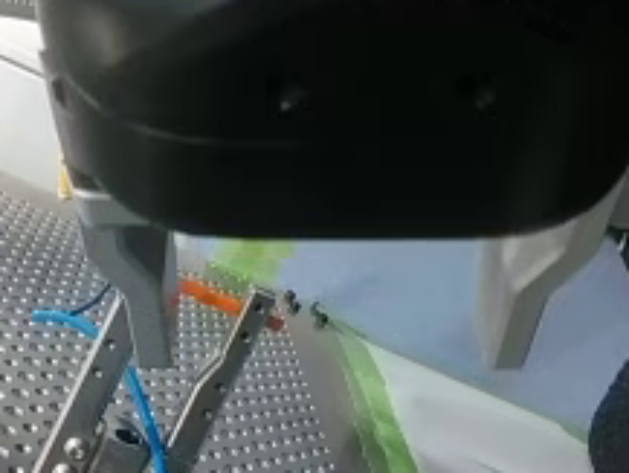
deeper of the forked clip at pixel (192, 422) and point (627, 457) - Point (627, 457).
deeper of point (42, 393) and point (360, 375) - Point (360, 375).
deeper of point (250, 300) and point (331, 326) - Point (331, 326).
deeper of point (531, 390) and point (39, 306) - Point (531, 390).
